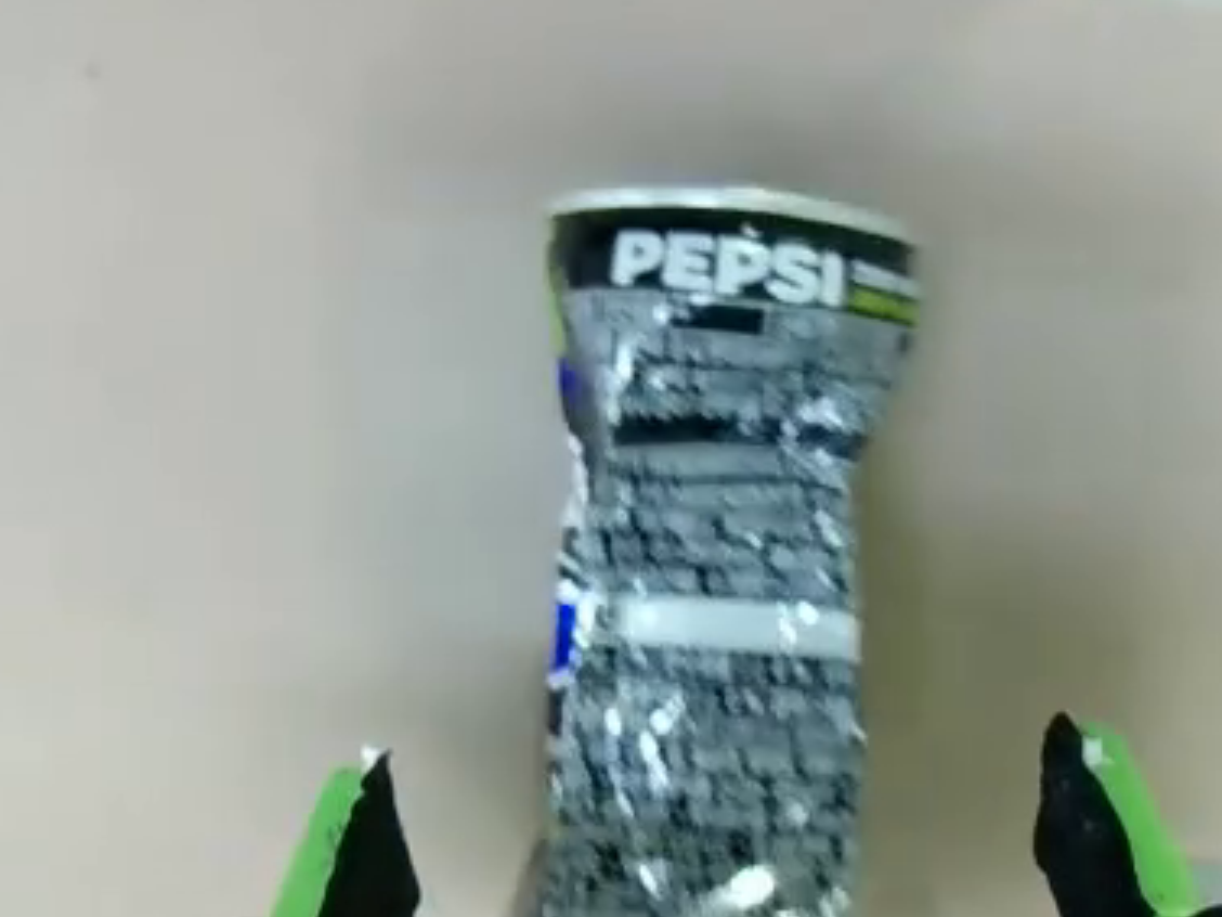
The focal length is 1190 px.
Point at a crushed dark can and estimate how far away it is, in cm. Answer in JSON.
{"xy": [732, 320], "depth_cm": 13.8}
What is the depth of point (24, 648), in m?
0.214
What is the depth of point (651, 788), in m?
0.150
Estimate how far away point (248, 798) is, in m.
0.209
